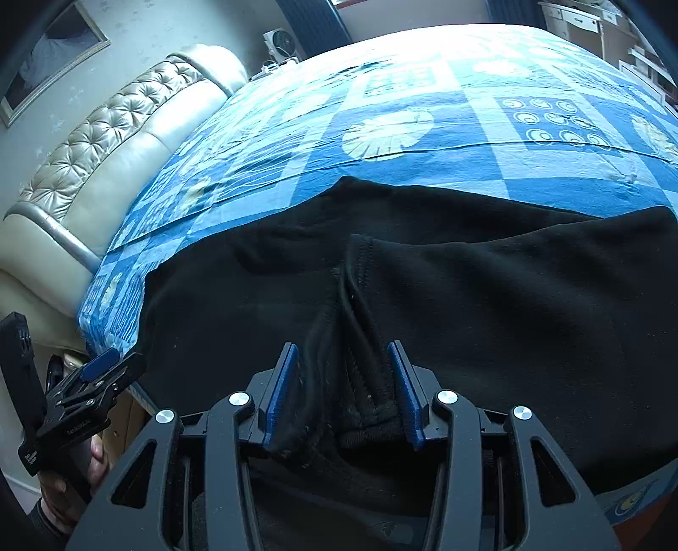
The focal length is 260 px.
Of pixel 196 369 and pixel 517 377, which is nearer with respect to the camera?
pixel 517 377

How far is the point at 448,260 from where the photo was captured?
134 mm

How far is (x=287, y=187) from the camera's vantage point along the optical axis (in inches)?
11.13

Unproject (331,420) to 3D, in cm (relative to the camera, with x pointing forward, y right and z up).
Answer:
(11.7, -0.5, -6.8)

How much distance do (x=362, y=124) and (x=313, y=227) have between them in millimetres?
204

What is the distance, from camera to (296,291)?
17.3 cm

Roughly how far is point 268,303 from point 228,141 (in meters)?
0.583

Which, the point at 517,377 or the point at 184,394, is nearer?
the point at 517,377

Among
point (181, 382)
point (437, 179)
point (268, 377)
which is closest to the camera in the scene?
point (268, 377)

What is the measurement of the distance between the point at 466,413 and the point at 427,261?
91mm

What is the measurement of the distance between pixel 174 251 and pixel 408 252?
0.364m

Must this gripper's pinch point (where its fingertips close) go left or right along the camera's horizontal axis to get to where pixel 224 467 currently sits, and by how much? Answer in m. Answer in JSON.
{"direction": "left", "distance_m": 0.029}

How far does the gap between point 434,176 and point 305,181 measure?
5.64 inches

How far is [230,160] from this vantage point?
0.443m

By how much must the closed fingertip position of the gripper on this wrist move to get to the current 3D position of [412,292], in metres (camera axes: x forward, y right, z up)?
(0.006, 0.036, 0.032)

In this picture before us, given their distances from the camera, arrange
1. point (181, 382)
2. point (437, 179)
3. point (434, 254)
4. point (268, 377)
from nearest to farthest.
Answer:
point (268, 377) < point (434, 254) < point (181, 382) < point (437, 179)

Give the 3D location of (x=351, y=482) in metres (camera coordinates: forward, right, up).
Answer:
(0.098, 0.005, -0.096)

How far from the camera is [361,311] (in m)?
0.139

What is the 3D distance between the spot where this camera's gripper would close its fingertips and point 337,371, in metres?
0.010

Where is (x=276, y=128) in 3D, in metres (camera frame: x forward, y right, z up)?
(0.433, -0.129, 0.305)

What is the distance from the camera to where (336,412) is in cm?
11.9

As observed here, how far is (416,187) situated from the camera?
0.584 ft

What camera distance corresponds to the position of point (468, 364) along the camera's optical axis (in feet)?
0.360

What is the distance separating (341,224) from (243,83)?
166.2cm

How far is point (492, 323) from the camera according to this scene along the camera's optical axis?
0.113 metres

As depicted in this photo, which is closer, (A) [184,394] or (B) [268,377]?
(B) [268,377]

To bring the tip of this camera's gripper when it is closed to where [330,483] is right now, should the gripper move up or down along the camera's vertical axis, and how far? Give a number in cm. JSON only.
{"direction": "down", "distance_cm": 6.2}
